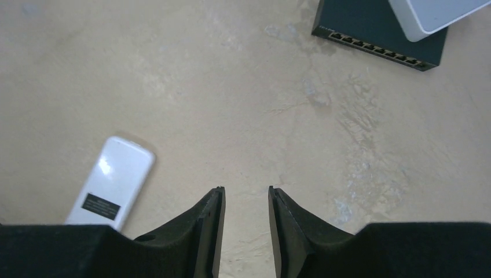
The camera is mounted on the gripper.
- From the fingertips, how far forward (along the gripper axis) is the white remote control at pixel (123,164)?
- Roughly 8.3 centimetres ahead of the tips.
- What's the horizontal offset of the white remote control from the tool tip in this view?
- Close to 13.3 centimetres left.
